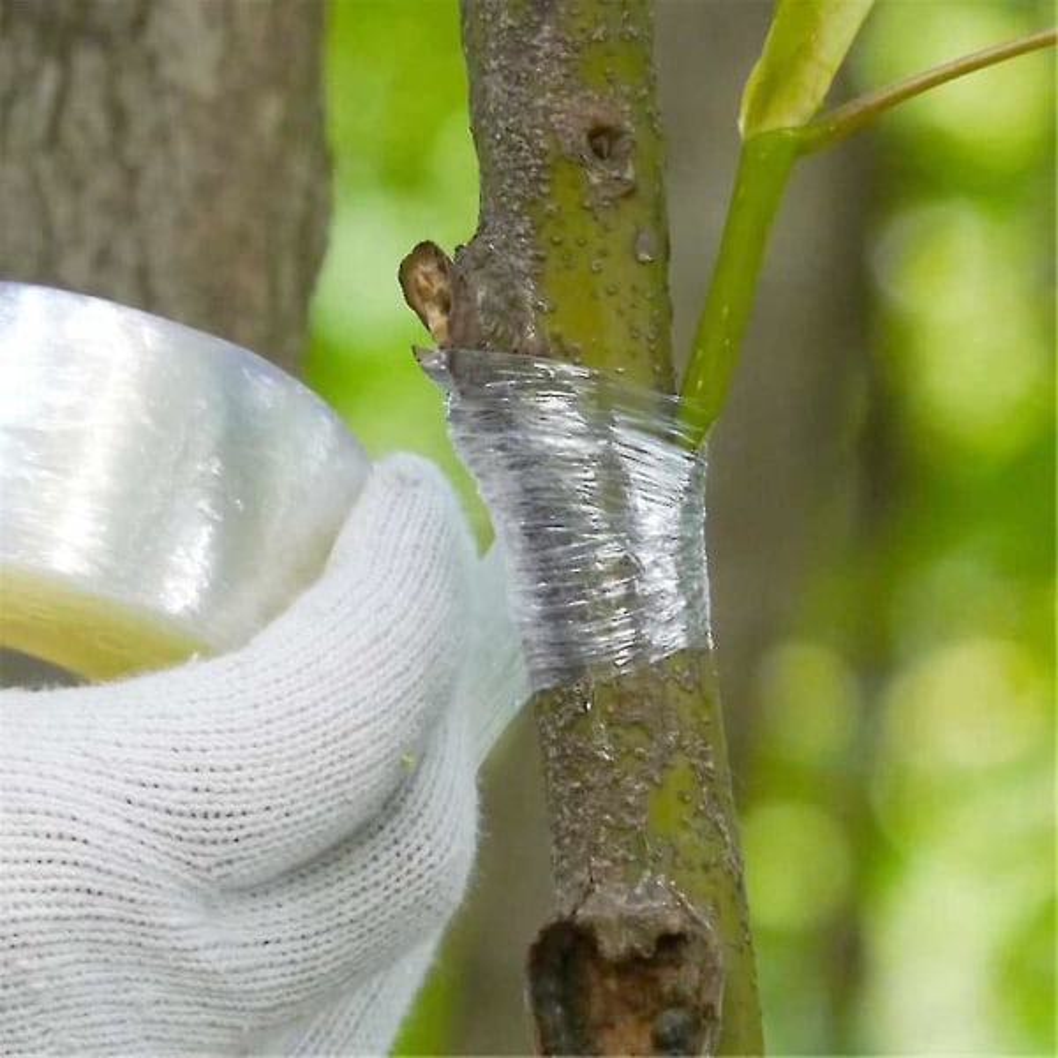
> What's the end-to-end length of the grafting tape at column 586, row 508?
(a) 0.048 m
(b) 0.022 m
a
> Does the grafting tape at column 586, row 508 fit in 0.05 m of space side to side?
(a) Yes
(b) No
a
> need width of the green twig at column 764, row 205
0.007 m.
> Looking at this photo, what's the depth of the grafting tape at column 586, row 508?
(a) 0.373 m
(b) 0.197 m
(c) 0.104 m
a
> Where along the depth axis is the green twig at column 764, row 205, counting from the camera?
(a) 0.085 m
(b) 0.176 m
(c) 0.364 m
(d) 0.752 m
c
